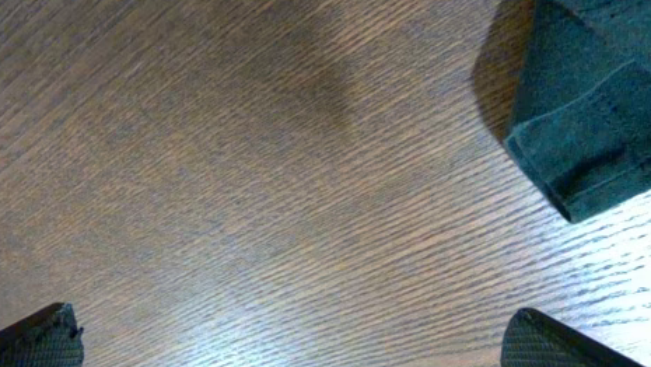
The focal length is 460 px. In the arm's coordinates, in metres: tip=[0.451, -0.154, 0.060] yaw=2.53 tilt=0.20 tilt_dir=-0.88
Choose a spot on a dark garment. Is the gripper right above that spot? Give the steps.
Dark garment: pixel (632, 38)
Going straight down, the gripper lands at: (328, 195)
Gap right in the picture ≈ 0.067 m
Gap up in the picture ≈ 0.057 m
Picture right, in the arm's axes = (cos(yaw), sin(yaw)) = (cos(2.53), sin(2.53)) = (-0.819, 0.574)
Picture up, in the arm's axes = (-sin(yaw), cos(yaw)) = (-0.574, -0.819)
Move = gap right × picture right + gap up × picture up = 0.067 × (-0.819, 0.574) + 0.057 × (-0.574, -0.819) = (-0.088, -0.008) m
Target = tip + move = (0.451, -0.154) + (-0.088, -0.008) = (0.363, -0.162) m
Length of the move = √((-0.088)² + (-0.008)²) = 0.088 m
Lined up (within 0.02 m)? 0.088 ≥ 0.02, so no
